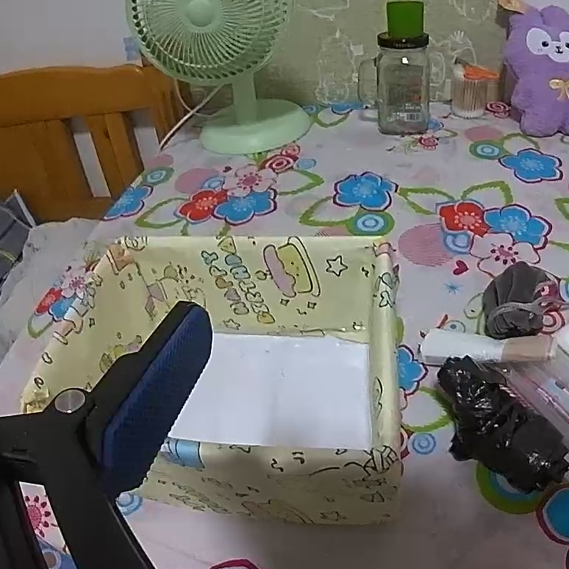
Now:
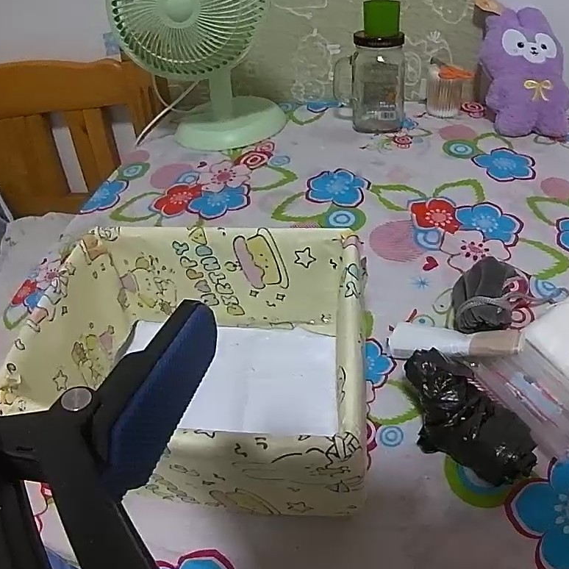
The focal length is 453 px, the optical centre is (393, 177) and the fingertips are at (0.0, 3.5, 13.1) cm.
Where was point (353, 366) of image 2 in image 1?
[389, 377]
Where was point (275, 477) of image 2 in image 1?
[310, 489]
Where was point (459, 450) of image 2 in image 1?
[491, 457]
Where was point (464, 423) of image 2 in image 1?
[497, 430]
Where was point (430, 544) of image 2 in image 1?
[462, 551]
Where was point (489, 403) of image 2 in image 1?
[522, 409]
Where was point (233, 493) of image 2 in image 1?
[266, 504]
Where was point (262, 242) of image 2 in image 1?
[293, 251]
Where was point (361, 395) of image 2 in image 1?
[396, 405]
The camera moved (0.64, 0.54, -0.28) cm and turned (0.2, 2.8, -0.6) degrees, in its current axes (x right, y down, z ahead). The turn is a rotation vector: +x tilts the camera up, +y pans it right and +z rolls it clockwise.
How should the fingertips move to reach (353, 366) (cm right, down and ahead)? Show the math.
Same point in image 1: (389, 377)
Lens distortion: too large to triangulate
Estimated depth ~ 19.5 cm
Right of the camera ~ -1.8 cm
Down from the camera ~ 8.7 cm
From the fingertips = (right, down, depth) - fingertips = (-1.8, 8.7, 19.5) - (0.0, 3.5, 13.1) = (-1.8, 5.2, 6.4) cm
If I closed now, would that point be between the fingertips? no
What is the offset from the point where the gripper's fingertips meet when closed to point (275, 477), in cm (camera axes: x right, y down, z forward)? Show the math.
Same point in image 1: (310, 489)
Lens distortion: too large to triangulate
Estimated depth ~ 16.9 cm
Right of the camera ~ -5.4 cm
Down from the camera ~ 13.7 cm
From the fingertips = (right, down, depth) - fingertips = (-5.4, 13.7, 16.9) - (0.0, 3.5, 13.1) = (-5.4, 10.2, 3.8) cm
If I closed now, would that point be between the fingertips? no
